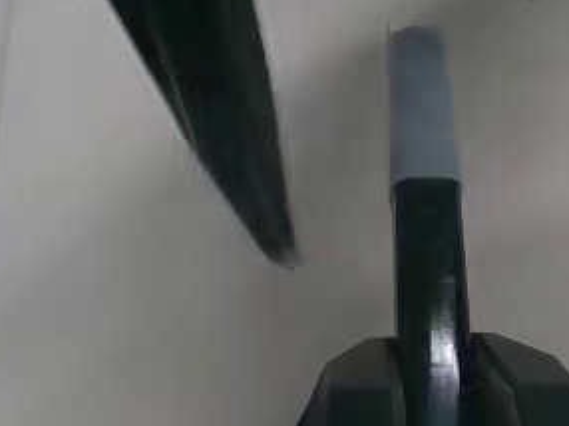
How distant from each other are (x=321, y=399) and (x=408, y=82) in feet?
0.187

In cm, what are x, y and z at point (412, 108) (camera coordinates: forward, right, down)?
(11.4, 1.9, -1.5)

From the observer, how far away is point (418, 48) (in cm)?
12.3

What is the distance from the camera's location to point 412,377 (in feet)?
0.284

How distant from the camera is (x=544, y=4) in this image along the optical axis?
191 mm

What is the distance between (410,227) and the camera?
0.100m

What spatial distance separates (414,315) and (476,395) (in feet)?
0.044

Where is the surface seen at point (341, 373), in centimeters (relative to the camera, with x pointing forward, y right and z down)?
(8.4, 0.6, 1.7)

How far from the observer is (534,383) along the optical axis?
73 mm

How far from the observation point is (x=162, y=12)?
97 mm

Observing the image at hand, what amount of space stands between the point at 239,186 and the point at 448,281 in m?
0.029

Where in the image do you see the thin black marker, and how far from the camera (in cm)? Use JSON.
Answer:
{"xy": [430, 281], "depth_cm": 9.4}

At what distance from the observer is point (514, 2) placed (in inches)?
7.78

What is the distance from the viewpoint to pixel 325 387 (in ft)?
0.264

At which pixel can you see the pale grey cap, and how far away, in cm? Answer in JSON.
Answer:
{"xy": [418, 112], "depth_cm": 11.3}
